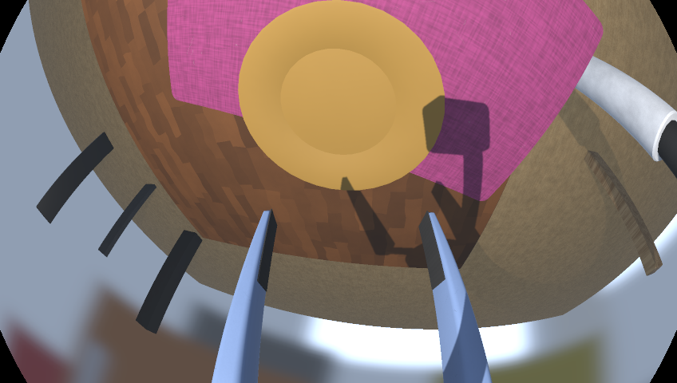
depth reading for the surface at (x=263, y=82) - 18.9cm
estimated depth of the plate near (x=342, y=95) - 19.3cm
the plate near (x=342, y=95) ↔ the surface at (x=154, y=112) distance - 28.6cm
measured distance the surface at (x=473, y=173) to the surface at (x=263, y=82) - 24.0cm
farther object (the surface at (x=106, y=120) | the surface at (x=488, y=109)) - the surface at (x=106, y=120)
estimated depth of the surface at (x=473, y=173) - 22.4cm
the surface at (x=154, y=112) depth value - 24.8cm
